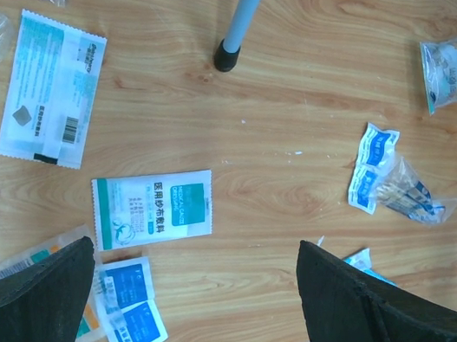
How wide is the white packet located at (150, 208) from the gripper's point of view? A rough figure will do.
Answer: 0.06 m.
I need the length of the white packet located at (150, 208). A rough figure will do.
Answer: 0.10 m.
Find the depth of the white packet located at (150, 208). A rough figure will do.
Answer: 0.32 m.
